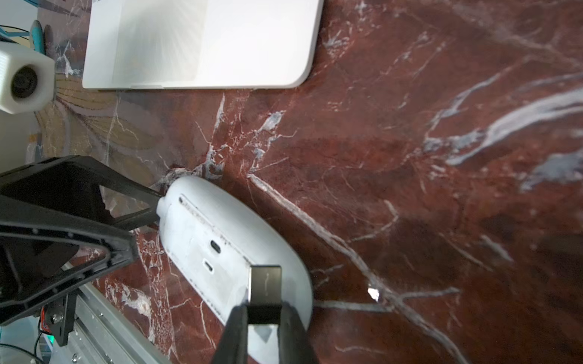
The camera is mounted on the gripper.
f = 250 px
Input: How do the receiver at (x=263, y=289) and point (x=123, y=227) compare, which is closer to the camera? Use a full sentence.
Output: Between point (x=123, y=227) and the receiver at (x=263, y=289), the nearer to the camera turns out to be the receiver at (x=263, y=289).
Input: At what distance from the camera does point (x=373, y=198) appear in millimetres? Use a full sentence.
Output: Along the camera's viewing axis, point (x=373, y=198) is 114 mm out.
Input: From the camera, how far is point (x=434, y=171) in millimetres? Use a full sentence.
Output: The z-distance from the camera to point (x=434, y=171) is 104 mm.
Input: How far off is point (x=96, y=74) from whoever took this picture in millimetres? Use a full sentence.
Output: In this image, the depth of point (x=96, y=74) is roughly 251 mm.
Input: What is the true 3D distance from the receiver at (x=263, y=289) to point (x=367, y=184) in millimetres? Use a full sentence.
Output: A string stretched from the receiver at (x=263, y=289) to point (x=367, y=184) would measure 61 mm.
